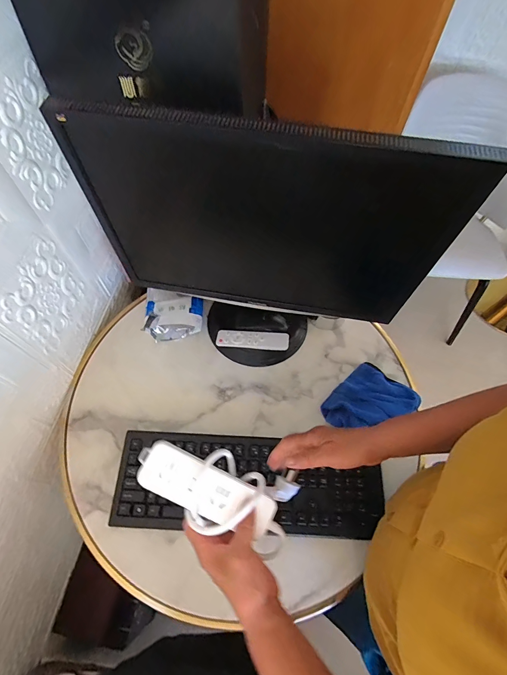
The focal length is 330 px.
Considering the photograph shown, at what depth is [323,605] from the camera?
1.608 feet

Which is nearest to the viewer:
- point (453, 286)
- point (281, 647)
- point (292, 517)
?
point (281, 647)

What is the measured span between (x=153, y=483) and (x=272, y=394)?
325 millimetres

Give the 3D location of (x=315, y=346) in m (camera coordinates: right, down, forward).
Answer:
(0.134, 0.020, 0.713)

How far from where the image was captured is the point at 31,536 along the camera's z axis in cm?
60.9

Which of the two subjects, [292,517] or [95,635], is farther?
[95,635]

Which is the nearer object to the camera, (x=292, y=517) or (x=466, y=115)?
(x=292, y=517)

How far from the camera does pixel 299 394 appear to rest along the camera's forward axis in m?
0.660

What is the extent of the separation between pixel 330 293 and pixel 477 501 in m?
0.395

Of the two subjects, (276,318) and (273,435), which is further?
(276,318)

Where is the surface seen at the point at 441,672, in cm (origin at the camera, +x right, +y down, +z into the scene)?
(13.2, 23.6, 23.0)

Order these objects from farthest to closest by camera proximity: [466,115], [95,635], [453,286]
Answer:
[453,286] → [466,115] → [95,635]

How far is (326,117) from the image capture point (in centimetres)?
103.4

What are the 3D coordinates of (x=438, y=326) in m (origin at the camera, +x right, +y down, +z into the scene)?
(0.915, -0.055, 1.626)

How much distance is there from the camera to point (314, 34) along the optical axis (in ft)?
2.601

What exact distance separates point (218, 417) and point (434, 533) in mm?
411

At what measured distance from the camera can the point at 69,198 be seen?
57.5cm

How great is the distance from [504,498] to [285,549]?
38.9 centimetres

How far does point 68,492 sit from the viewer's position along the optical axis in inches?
22.15

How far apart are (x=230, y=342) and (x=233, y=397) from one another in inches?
4.43

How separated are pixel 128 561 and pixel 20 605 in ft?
0.996

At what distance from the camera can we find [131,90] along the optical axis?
47.6 centimetres

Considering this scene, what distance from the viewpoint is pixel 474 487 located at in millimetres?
275
